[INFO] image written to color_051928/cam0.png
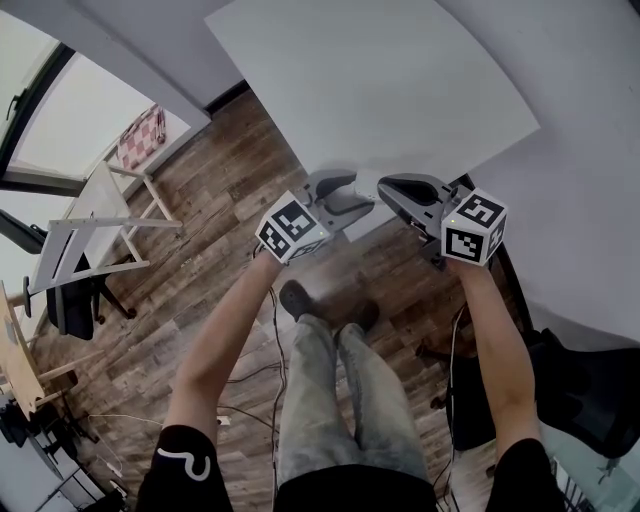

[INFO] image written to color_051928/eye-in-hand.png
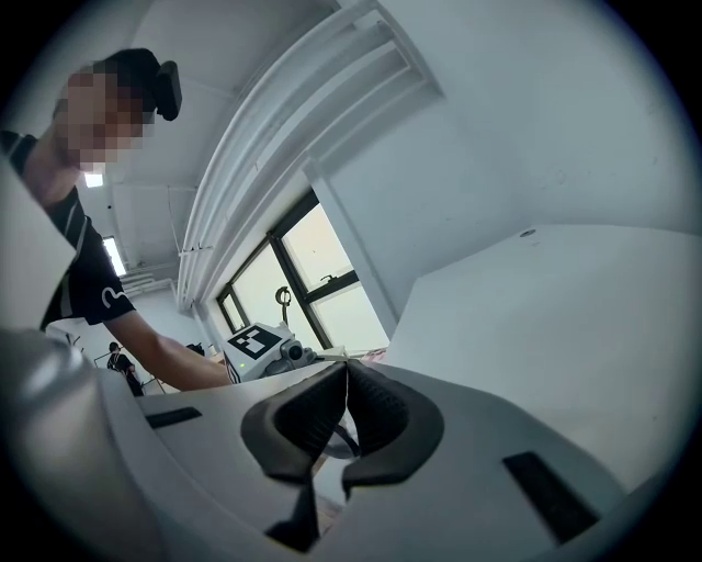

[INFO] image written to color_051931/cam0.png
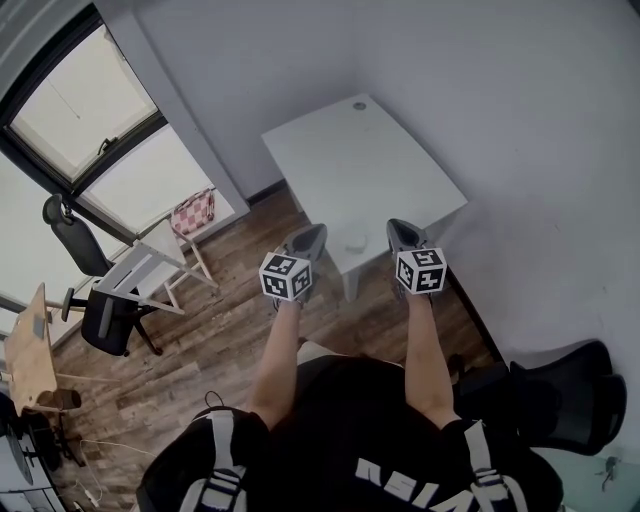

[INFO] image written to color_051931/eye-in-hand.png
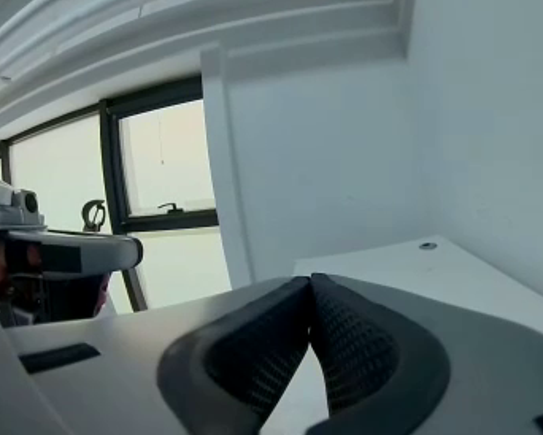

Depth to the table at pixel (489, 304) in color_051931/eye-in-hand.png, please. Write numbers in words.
Forty-one centimetres.
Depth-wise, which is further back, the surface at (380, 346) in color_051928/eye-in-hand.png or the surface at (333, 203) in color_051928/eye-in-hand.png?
The surface at (380, 346) in color_051928/eye-in-hand.png.
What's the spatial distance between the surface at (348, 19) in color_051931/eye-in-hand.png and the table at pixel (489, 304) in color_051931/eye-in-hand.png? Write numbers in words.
One hundred twenty-seven centimetres.
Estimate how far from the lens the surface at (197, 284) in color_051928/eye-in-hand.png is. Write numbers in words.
Two hundred eighteen centimetres.
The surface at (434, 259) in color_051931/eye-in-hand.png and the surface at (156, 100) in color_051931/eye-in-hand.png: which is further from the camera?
The surface at (156, 100) in color_051931/eye-in-hand.png.
